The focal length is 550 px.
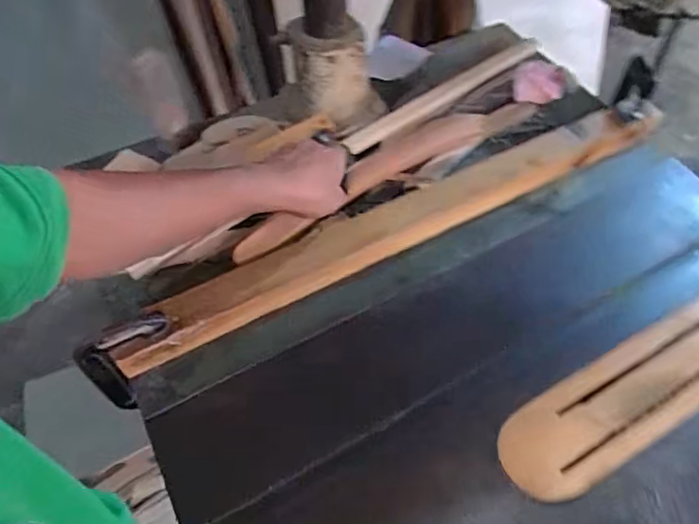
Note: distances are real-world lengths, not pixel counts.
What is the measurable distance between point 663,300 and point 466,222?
24.8 cm

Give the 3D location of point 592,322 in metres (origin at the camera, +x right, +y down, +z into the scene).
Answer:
(0.277, 0.068, 0.605)

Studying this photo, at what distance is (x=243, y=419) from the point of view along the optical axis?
577mm

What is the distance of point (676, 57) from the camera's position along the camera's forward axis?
1999 mm

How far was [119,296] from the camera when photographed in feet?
2.222

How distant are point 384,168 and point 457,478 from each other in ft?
1.287

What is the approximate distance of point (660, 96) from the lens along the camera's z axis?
2.061m

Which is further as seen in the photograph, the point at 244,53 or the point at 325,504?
the point at 244,53

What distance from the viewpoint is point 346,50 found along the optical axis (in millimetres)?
686

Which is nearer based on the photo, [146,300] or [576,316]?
[576,316]

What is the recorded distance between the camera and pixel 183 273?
678 millimetres

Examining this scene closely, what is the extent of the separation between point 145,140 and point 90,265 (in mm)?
352

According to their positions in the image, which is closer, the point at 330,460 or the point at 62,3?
the point at 330,460

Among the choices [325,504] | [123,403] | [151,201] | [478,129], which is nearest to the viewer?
[151,201]

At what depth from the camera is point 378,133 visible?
2.499ft

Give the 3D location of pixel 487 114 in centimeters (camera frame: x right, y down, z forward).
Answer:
(20.1, -21.3, 78.1)

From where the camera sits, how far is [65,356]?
0.671 meters

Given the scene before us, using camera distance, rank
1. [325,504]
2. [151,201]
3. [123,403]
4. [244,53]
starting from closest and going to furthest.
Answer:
[151,201]
[325,504]
[123,403]
[244,53]

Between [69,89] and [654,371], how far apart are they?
0.785 meters

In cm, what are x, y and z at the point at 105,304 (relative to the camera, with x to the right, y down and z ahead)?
(-28.9, 5.0, 67.8)

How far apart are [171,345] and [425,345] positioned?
10.65 inches

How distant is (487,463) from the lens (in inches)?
20.55

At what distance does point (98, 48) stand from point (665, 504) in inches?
31.01
